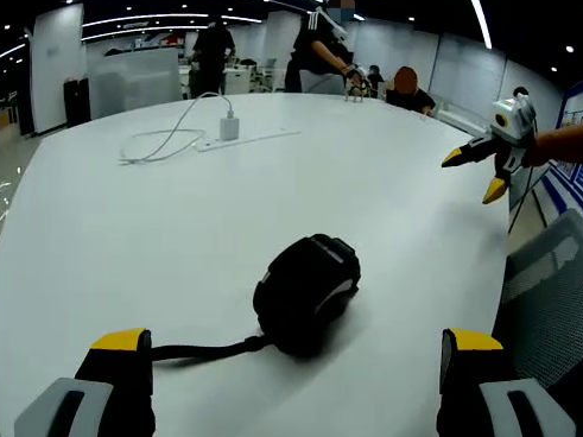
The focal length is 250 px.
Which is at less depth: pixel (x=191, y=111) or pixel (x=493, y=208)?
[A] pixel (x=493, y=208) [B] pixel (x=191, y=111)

[A]

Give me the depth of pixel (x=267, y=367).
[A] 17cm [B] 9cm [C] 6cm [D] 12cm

[A]

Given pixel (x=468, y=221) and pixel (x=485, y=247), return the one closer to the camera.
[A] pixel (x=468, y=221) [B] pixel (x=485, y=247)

[B]

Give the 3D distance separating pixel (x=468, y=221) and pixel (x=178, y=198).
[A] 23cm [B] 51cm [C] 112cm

[B]

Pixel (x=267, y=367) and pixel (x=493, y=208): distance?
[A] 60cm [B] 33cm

[A]

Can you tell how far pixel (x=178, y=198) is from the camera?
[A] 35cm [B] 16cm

[A]

